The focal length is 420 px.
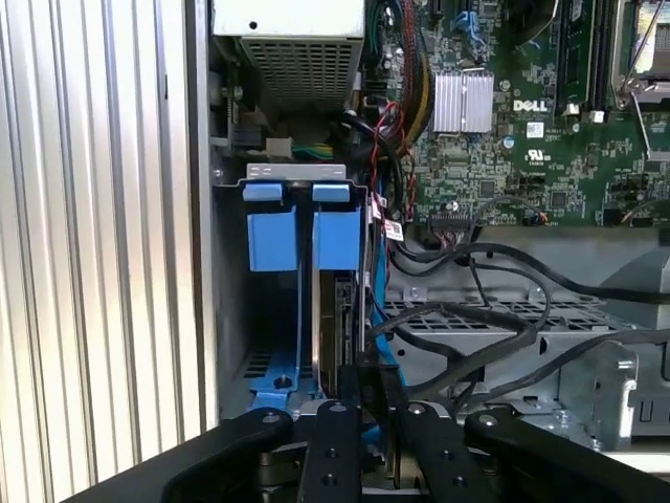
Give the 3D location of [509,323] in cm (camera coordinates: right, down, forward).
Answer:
(11.4, 4.3, 26.9)

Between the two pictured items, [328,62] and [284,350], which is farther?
[284,350]

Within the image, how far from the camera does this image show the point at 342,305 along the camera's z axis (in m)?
0.197

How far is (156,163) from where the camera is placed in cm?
33.6

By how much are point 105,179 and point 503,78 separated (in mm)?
323

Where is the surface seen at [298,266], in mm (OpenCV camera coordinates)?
(-17, 5, 198)

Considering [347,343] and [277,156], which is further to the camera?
[277,156]

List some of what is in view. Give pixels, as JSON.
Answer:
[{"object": "disk wire", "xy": [492, 354]}]

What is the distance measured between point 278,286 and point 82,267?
16.6 cm

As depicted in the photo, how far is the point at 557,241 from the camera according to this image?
13.49 inches

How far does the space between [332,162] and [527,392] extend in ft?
0.621

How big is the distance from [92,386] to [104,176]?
177mm

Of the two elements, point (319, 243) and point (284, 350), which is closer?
point (319, 243)

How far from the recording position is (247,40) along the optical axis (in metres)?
0.171

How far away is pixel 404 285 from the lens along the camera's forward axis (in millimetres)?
342

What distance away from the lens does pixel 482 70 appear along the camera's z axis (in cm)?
30.8

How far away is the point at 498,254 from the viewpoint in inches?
13.45

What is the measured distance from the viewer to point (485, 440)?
0.318 ft
